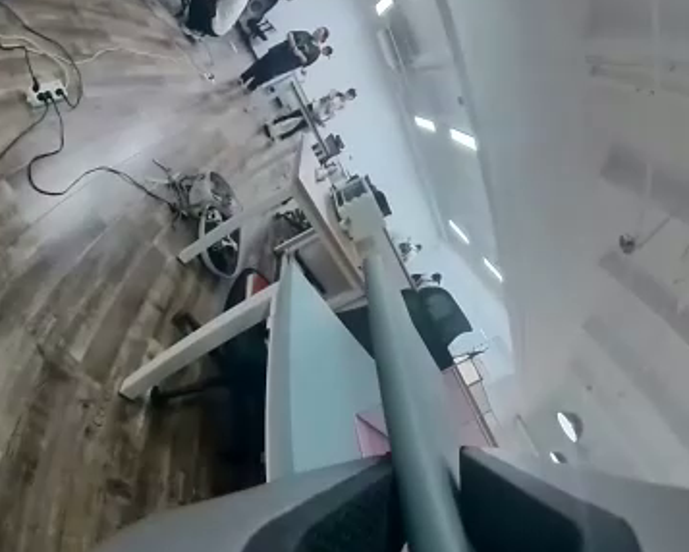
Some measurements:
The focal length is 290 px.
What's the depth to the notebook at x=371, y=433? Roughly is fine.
~0.6 meters
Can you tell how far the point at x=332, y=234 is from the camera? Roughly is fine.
~1.5 meters
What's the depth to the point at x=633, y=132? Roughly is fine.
~1.6 meters
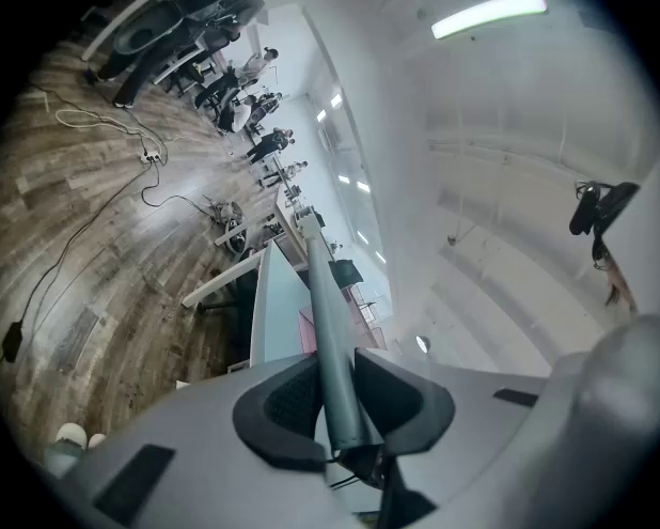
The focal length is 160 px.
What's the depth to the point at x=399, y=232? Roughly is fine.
~3.3 meters
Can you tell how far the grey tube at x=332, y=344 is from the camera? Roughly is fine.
~0.1 meters
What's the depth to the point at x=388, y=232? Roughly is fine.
~3.3 meters
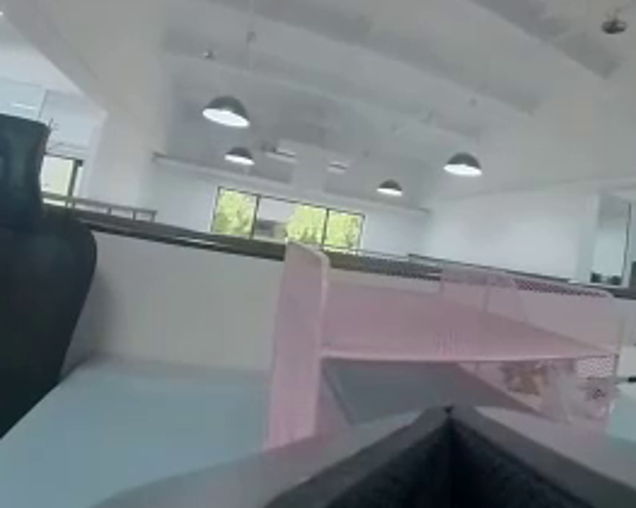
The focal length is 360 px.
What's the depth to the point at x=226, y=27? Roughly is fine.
~4.0 meters
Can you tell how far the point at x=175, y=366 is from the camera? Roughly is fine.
~0.7 meters
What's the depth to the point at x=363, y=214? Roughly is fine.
~6.0 meters
